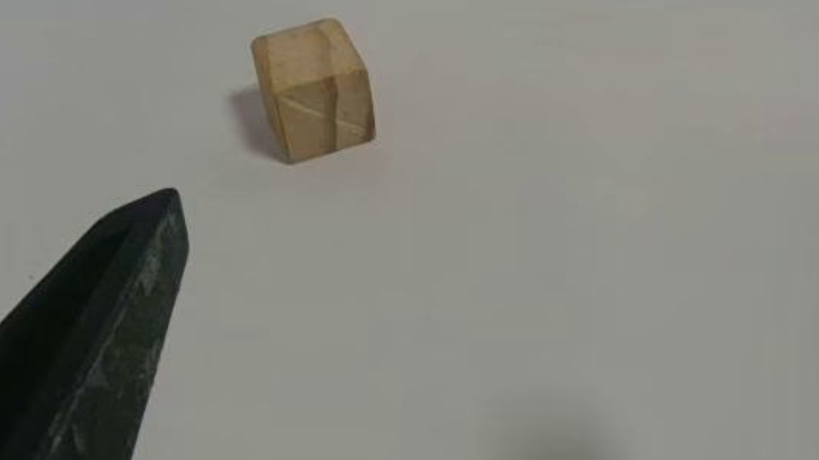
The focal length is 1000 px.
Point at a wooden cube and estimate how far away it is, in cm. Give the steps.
Pixel: (313, 74)
Opposite edges: (298, 26), (333, 151)
Span in the image = sqrt((333 - 298)^2 + (151 - 26)^2) = 130 px
Actual span: about 3.4 cm
Distance = focal length * actual span / span in the image = 1000 * 3.4 / 130 = 26.2 cm
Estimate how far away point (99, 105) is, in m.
0.288
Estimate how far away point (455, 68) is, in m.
0.292
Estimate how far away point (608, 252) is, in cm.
24.0
